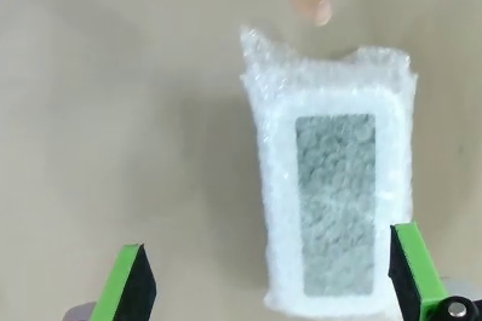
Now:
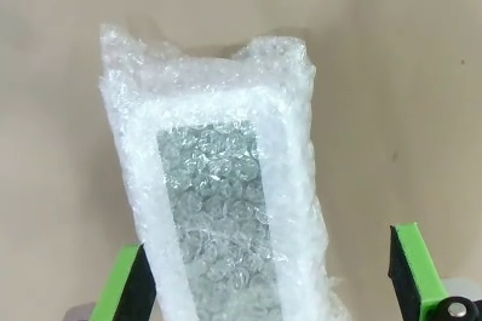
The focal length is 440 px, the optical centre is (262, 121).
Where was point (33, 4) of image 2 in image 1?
[158, 0]
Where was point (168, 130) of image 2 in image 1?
[307, 118]
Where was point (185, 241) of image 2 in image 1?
[309, 209]
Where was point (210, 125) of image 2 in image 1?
[341, 116]
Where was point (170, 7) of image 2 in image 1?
[290, 15]
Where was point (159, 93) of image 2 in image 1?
[301, 89]
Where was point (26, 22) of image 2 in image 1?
[150, 15]
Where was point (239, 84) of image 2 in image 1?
[366, 85]
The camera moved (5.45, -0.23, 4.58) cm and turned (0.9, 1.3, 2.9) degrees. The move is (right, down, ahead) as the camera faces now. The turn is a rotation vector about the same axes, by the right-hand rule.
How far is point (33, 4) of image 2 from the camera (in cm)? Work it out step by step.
In image 1: (158, 0)
Lens distortion: too large to triangulate
Depth: about 22.0 cm
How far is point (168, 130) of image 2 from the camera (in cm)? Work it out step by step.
In image 1: (307, 118)
Lens distortion: small
Without the rotation = (307, 118) rotated by (-0.9, -1.3, -2.9) degrees = (297, 123)
Shift in x = 297 - 168 = 129 px
Pixels from centre = 297 - 262 = 35 px
Depth = (focal length * move right - pixels from centre * move ahead) / shift = (440 * 5.45 - 35 * 4.58) / 129 = (2398 - 160.3) / 129 = 2237.7 / 129 = 17.3 cm
